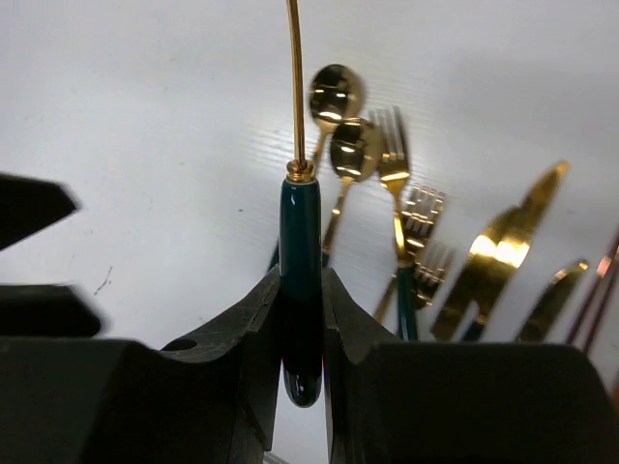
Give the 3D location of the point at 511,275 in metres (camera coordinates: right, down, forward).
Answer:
(0.127, 0.031, 0.249)

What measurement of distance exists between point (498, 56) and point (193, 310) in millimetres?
312

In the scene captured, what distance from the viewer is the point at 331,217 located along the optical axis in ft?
0.95

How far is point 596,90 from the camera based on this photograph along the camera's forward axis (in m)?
0.23

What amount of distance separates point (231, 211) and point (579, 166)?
253mm

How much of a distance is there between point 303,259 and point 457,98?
201 mm

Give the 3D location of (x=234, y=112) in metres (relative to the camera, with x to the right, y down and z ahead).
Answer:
(-0.070, -0.097, 0.315)

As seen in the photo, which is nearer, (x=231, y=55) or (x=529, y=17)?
(x=529, y=17)

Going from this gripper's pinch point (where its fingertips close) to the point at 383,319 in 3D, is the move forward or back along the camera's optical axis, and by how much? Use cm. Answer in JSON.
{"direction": "forward", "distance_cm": 13.0}

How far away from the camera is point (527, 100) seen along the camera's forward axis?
240 millimetres

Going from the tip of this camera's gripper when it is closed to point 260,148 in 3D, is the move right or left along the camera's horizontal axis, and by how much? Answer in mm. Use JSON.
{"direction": "left", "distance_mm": 41}

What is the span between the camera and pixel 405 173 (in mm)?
268

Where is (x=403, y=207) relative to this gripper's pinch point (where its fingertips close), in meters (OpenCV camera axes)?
(0.067, -0.035, 0.121)

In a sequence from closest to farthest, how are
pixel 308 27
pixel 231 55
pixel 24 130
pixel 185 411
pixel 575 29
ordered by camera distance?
pixel 185 411
pixel 575 29
pixel 308 27
pixel 231 55
pixel 24 130

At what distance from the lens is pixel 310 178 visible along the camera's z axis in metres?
0.10

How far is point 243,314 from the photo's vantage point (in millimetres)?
95

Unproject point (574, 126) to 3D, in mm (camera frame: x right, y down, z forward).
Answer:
(159, -64, 232)

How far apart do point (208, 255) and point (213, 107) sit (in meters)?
0.13

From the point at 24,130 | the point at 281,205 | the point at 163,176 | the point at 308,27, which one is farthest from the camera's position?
the point at 24,130

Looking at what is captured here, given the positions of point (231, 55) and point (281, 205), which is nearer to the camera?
point (281, 205)

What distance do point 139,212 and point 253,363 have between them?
33.5 centimetres

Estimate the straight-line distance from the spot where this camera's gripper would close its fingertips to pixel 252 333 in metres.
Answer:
0.07

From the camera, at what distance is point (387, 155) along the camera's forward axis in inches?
10.62

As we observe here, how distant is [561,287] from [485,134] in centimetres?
11.0

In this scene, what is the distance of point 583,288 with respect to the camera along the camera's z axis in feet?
0.77

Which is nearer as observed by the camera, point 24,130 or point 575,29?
point 575,29

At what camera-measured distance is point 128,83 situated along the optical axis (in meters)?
0.35
